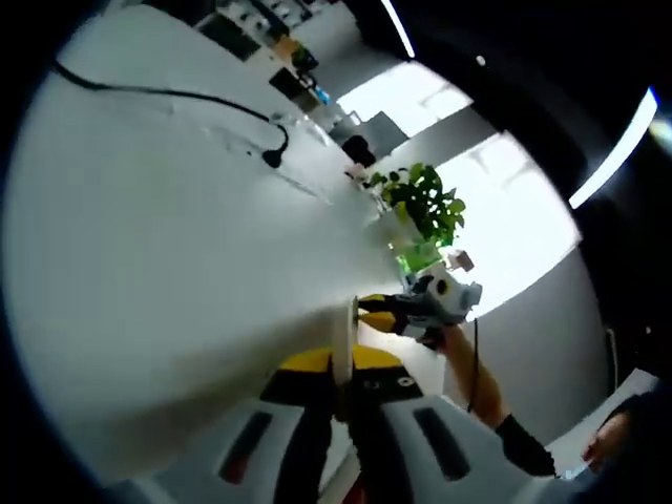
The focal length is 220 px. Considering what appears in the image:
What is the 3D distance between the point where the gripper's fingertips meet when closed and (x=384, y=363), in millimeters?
42

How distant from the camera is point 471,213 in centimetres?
209.3

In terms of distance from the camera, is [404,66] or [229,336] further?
[404,66]

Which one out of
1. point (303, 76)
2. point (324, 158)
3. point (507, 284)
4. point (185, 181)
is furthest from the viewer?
point (303, 76)

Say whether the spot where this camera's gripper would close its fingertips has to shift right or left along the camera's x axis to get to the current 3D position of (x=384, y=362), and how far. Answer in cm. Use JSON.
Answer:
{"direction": "right", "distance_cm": 2.1}

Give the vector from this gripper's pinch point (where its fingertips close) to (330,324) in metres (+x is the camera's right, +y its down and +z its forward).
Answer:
(-0.013, 0.041, 0.122)

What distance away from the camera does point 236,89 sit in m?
0.348

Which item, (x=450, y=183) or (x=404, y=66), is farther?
(x=404, y=66)

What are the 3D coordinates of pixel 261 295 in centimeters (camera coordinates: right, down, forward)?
(-7.2, 4.3, 18.3)

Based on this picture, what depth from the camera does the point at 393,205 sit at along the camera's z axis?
0.852 meters

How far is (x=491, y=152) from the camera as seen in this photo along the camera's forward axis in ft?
6.619

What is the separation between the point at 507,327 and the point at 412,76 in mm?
3795

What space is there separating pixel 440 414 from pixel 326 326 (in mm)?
199

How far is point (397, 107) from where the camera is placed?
2.680 meters

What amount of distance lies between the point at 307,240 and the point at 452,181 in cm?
243.0

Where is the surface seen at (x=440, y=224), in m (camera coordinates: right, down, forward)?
(0.386, -0.092, 0.814)

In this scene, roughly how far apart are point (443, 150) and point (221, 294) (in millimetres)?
2765

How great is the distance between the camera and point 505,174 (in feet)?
6.306

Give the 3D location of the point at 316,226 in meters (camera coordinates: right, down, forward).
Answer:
(-0.044, -0.034, 0.359)

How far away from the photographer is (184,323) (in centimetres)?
10.6

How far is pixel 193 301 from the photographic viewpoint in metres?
0.121

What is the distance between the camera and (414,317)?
28.3cm

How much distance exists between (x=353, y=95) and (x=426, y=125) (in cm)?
152.9

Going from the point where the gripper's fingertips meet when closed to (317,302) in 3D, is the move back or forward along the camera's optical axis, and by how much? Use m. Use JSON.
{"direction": "forward", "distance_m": 0.125}

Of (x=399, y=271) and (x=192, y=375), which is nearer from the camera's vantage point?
(x=192, y=375)

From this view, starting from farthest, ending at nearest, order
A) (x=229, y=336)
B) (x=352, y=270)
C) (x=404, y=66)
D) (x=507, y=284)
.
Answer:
(x=404, y=66) → (x=507, y=284) → (x=352, y=270) → (x=229, y=336)

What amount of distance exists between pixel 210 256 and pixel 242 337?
0.224 feet
